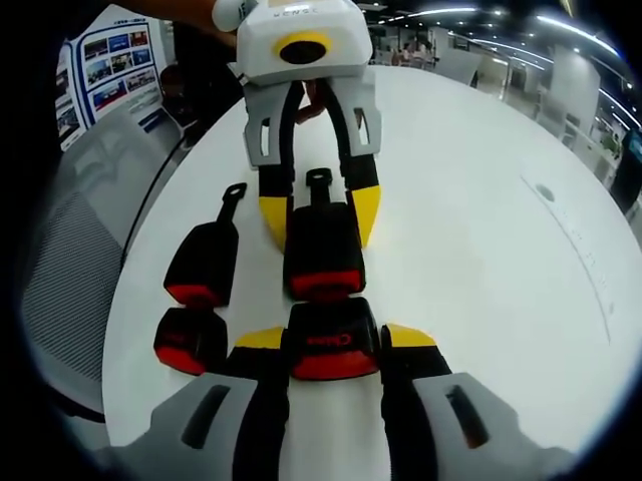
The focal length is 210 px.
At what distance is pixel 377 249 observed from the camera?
16.5 centimetres

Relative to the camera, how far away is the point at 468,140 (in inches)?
11.51

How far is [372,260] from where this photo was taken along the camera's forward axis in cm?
16.0

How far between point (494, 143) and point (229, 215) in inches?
18.49

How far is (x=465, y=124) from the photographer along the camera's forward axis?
344 mm

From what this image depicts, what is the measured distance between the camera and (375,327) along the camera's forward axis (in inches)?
4.29

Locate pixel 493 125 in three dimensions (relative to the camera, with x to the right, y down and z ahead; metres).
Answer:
(0.422, -0.286, 0.357)

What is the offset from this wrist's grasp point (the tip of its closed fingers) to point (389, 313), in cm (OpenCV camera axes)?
(3.8, -1.2, 0.6)

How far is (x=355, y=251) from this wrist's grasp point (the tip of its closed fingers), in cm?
5.6

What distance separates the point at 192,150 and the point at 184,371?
44.8 centimetres

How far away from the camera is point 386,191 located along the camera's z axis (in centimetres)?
21.0

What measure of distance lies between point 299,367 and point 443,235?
0.154 m

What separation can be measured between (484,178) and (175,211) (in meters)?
0.416

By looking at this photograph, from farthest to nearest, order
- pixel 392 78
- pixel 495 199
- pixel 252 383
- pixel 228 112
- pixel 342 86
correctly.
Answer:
pixel 392 78, pixel 228 112, pixel 495 199, pixel 342 86, pixel 252 383

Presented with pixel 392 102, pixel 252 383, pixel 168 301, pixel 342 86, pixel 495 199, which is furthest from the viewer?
pixel 392 102

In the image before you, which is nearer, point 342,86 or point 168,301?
point 342,86

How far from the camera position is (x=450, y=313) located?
0.124 metres

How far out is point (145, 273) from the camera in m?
0.169

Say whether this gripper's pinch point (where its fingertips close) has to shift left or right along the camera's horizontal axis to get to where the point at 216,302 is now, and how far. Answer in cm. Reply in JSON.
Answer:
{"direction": "left", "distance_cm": 8.2}

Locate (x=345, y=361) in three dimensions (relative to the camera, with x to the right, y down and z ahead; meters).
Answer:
(0.009, 0.062, 0.093)

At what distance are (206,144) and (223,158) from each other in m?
0.132

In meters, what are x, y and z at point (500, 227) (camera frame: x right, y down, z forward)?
(0.178, -0.010, 0.165)

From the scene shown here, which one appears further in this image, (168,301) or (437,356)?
(168,301)

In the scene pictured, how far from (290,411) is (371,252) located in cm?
12.9

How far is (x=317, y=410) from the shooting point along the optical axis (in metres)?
0.094

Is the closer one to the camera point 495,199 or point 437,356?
point 437,356

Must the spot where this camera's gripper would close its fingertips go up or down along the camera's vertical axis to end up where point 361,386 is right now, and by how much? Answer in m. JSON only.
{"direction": "down", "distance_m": 0.026}
